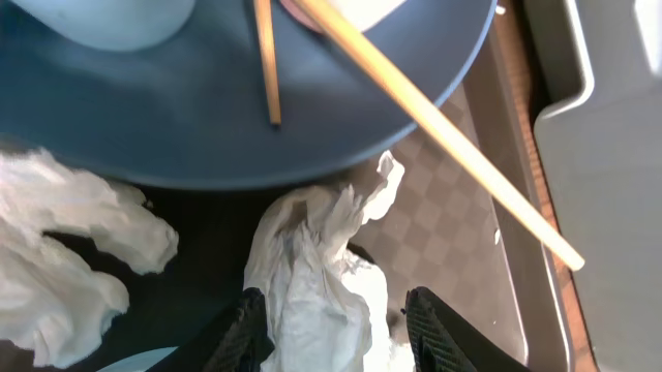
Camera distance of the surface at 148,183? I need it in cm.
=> 8 cm.
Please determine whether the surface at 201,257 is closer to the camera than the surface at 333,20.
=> No.
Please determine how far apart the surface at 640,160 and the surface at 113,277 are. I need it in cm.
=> 21 cm.
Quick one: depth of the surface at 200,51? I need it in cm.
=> 13 cm.
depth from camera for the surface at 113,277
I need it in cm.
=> 11 cm.
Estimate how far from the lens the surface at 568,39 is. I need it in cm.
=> 16 cm.
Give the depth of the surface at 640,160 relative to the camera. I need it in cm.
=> 14 cm.
